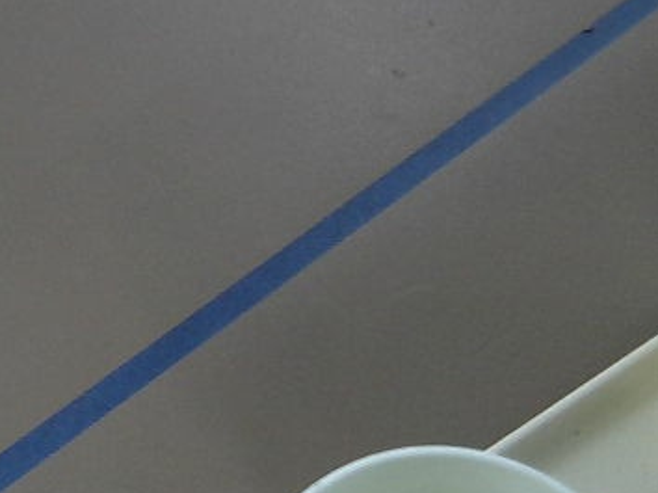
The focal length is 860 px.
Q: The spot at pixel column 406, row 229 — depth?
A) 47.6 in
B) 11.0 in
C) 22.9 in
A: B) 11.0 in
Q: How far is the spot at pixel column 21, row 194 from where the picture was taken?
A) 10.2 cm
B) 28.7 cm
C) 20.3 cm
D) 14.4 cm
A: B) 28.7 cm
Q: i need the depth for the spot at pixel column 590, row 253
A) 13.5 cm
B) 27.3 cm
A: B) 27.3 cm
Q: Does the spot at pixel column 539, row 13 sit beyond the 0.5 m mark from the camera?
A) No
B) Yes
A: A) No
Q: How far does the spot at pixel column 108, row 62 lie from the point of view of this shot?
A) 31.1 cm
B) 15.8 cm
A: A) 31.1 cm
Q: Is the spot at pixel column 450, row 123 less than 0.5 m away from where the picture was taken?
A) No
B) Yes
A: B) Yes
